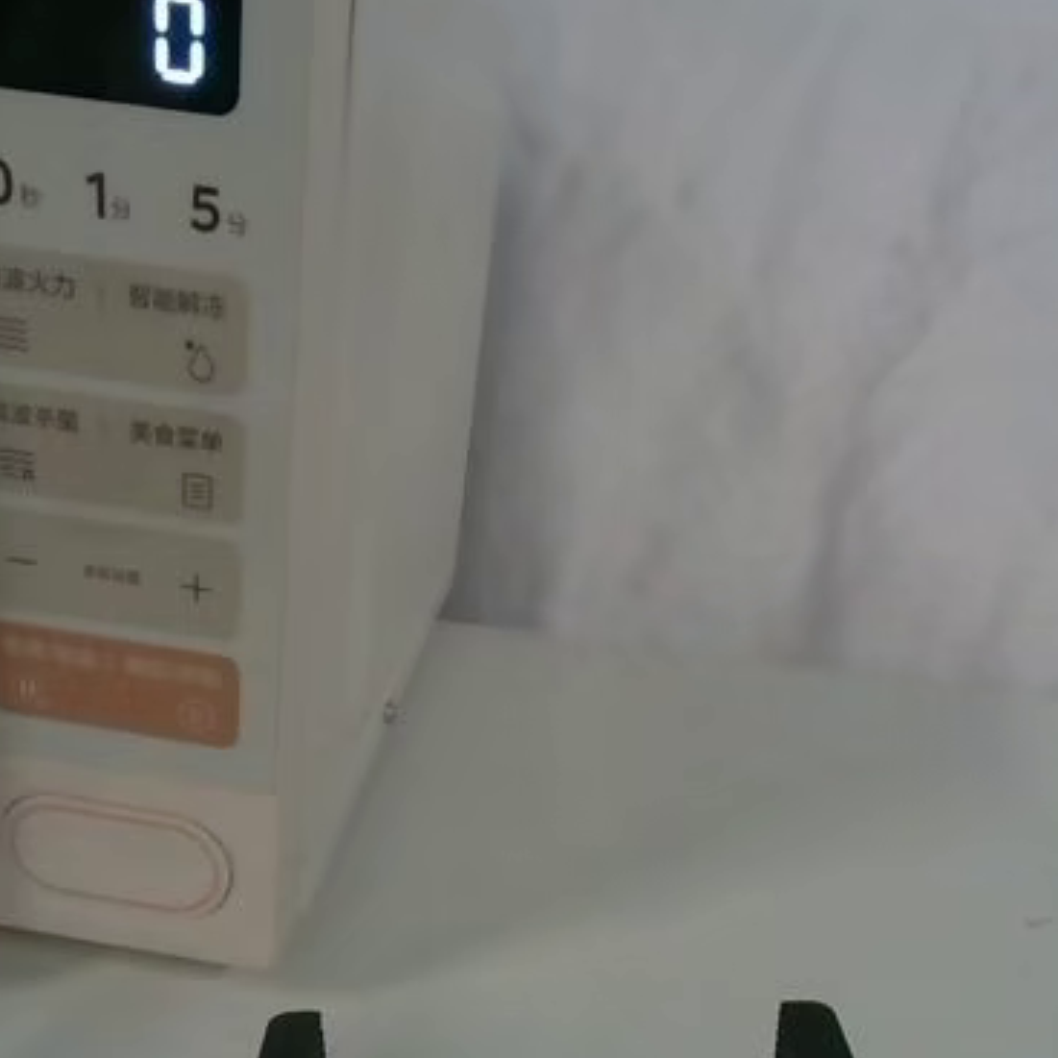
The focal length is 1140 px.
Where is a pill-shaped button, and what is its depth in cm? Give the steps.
Location: (119, 857)
Opposite edges: (11, 834), (229, 880)
Size in pixels = √((229 − 11)² + (880 − 834)²) = 223 px
Physical size ≈ 5.3 cm
Depth = focal length × physical size / size in pixels = 1140 × 5.3 / 223 = 27.1 cm
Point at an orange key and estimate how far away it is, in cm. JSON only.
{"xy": [116, 690], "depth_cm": 25.1}
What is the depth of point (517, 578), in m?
0.605
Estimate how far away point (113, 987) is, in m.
0.287
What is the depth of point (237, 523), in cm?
23.2
